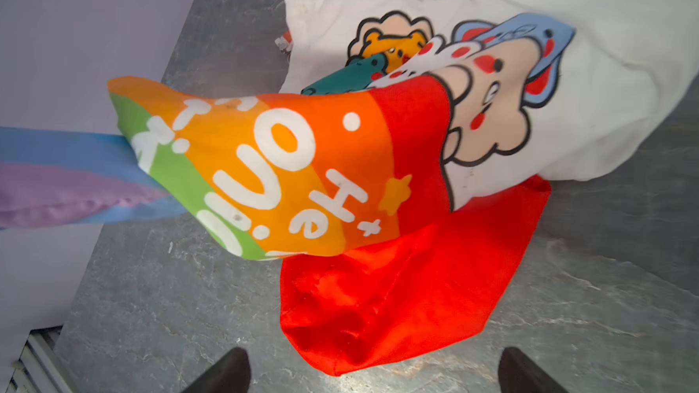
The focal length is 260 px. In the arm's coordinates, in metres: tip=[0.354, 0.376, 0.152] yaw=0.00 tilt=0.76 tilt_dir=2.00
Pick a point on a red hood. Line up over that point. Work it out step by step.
Red hood: at (399, 295)
Going straight down, the gripper lands at: (428, 312)
Gap right in the picture ≈ -0.022 m
Gap up in the picture ≈ 0.011 m
Picture right, in the arm's axes = (cos(yaw), sin(yaw)) = (cos(0.00), sin(0.00)) = (1.000, 0.000)
Picture up, in the arm's axes = (-sin(yaw), cos(yaw)) = (0.000, 1.000)
Move = gap right · picture right + gap up · picture up = -0.022 · (1.000, 0.000) + 0.011 · (0.000, 1.000) = (-0.022, 0.011) m
New position = tip + move = (0.354, 0.376) + (-0.022, 0.011) = (0.332, 0.387) m
Length of the move = √((-0.022)² + 0.011²) = 0.025 m
Lined up to begin with (within 0.02 m)? 0.025 ≥ 0.02, so no
